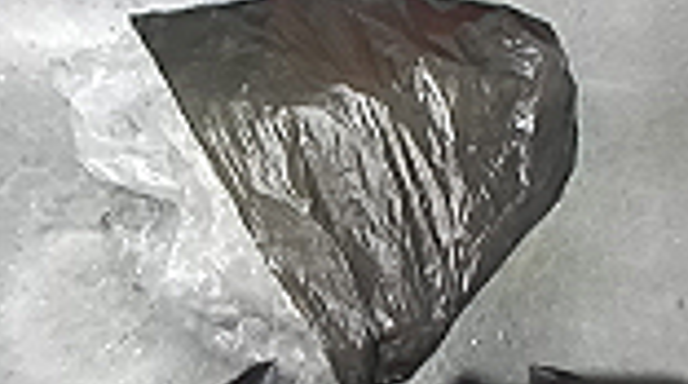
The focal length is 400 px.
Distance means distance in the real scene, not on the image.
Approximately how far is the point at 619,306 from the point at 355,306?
0.652 metres

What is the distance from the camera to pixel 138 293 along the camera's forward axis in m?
0.348

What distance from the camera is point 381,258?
0.225m

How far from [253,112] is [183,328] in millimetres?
245

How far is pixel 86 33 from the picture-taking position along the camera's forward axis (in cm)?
34.3

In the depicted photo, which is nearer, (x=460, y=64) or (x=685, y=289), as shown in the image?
(x=460, y=64)

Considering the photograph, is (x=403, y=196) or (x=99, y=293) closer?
(x=403, y=196)

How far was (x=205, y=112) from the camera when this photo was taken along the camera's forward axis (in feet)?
0.674

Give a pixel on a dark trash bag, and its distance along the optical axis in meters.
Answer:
[372, 183], 0.226 meters

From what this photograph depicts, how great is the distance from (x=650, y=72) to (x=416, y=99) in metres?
0.758

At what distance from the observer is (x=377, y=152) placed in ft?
0.748

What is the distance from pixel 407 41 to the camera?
0.263m

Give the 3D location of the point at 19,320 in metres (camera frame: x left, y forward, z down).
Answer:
(0.256, 0.308, 0.101)

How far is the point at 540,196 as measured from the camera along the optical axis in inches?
11.47

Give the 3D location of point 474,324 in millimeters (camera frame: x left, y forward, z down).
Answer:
(-168, 518, 171)

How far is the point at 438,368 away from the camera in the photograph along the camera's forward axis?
1.593 ft

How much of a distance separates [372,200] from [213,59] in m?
0.116

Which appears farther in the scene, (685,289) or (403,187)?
(685,289)
